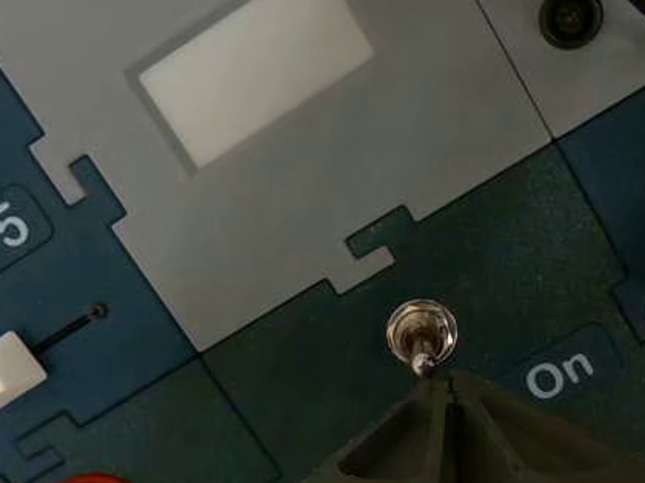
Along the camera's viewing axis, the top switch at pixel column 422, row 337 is 161 mm out.
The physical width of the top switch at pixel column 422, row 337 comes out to 18 mm.
